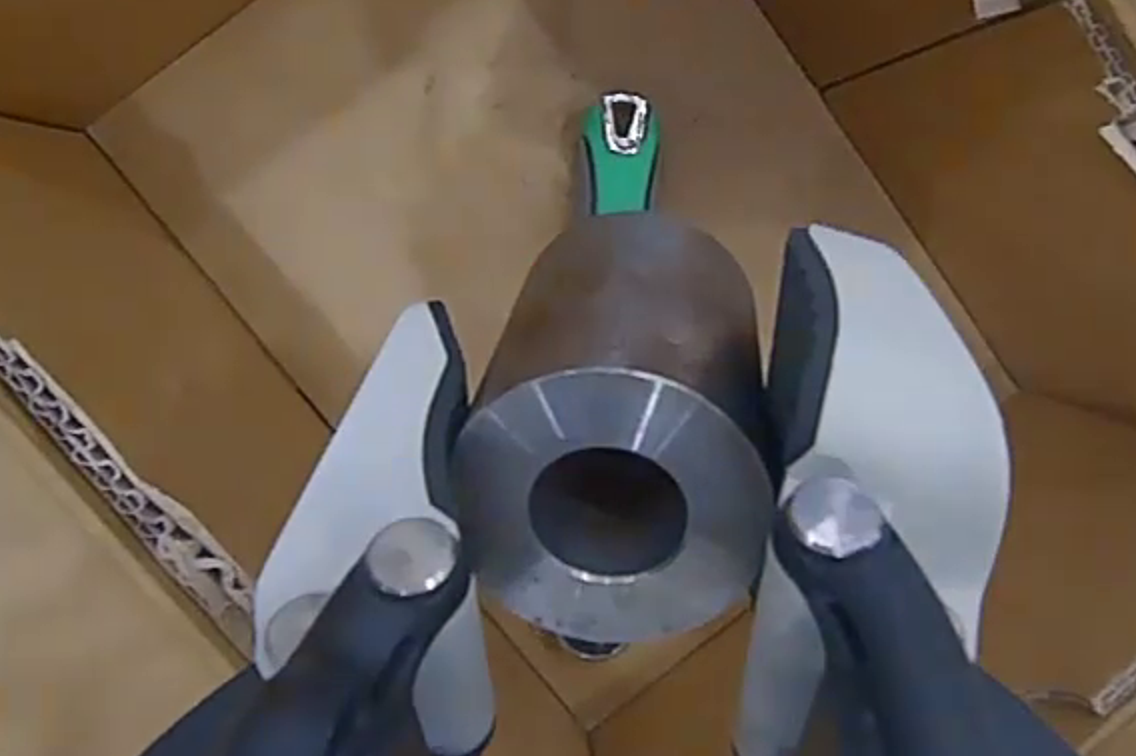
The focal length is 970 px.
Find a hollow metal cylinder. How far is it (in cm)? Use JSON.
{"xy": [613, 467], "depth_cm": 11.2}
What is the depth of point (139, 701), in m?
0.19
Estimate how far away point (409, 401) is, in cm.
10.8
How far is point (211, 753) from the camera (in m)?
0.08
